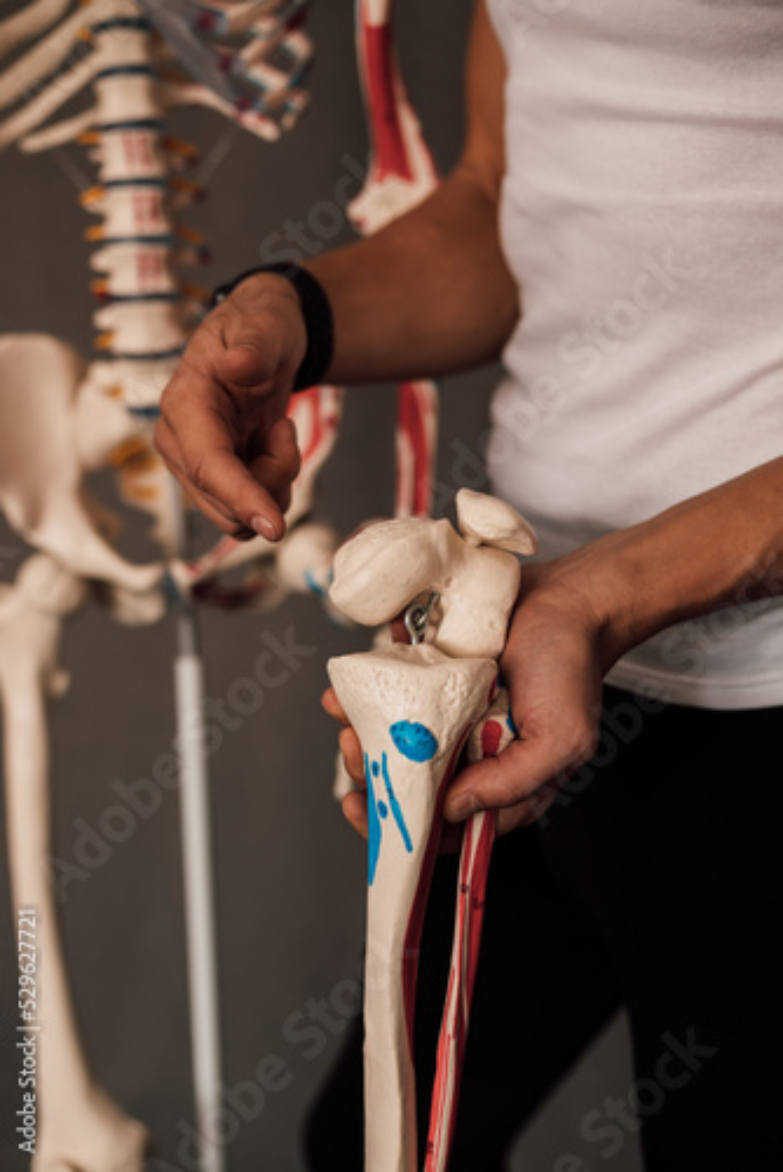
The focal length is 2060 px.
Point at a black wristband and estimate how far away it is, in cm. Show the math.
Pixel: (310, 315)
Edge pixels: (261, 266), (329, 366)
Apparent size = sqrt((329 - 261)^2 + (366 - 266)^2) = 121 px
True size ≈ 6.5 cm
Depth = focal length * true size / apparent size = 2060 * 6.5 / 121 = 110.7 cm
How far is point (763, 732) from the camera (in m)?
0.970
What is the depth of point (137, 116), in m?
1.328
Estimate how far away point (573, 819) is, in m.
1.057
